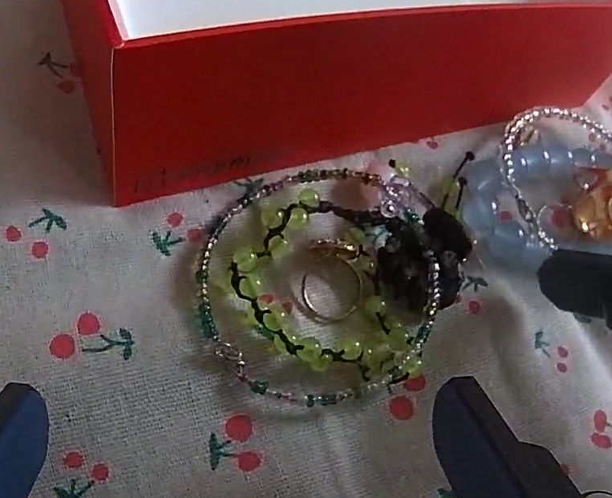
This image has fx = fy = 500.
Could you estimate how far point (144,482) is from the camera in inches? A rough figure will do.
5 inches
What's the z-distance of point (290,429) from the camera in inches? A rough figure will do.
5 inches
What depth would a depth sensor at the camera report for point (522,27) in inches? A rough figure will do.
6 inches
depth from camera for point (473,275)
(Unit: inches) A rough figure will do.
7 inches
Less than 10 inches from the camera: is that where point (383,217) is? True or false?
true
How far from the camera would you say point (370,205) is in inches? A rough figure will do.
7 inches
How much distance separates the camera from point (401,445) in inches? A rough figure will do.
5 inches
